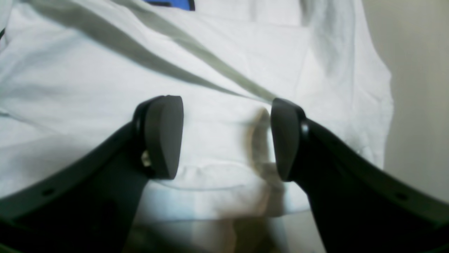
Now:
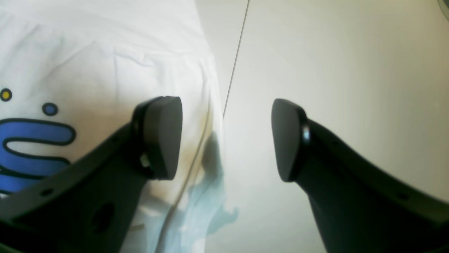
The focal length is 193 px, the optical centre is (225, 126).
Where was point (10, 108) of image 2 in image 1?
out of view
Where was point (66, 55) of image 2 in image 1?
out of view
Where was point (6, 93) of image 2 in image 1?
out of view
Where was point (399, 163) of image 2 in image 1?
out of view
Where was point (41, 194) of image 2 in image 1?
on the gripper
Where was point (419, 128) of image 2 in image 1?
out of view
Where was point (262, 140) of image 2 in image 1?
out of view
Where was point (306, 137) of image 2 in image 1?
on the gripper
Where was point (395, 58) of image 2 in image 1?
out of view
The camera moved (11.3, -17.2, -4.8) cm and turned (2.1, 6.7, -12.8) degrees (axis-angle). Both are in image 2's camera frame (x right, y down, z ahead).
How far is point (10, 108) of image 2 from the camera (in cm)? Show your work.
In image 1: out of view, so can't triangulate
Estimated depth ≈ 15.3 cm
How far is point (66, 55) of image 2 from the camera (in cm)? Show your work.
In image 1: out of view, so can't triangulate
Estimated depth ≈ 16.8 cm
